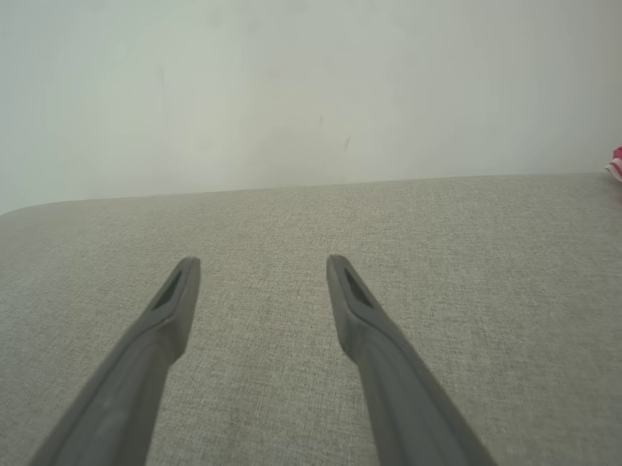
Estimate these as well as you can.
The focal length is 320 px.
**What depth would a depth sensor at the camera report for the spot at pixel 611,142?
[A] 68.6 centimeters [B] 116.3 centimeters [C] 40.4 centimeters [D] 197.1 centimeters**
[C]

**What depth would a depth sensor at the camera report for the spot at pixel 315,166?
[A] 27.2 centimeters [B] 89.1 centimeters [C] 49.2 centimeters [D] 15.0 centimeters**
[C]

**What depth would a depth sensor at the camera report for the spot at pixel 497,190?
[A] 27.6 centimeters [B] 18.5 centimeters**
[A]

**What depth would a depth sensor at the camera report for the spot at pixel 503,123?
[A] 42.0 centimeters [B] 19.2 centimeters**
[A]

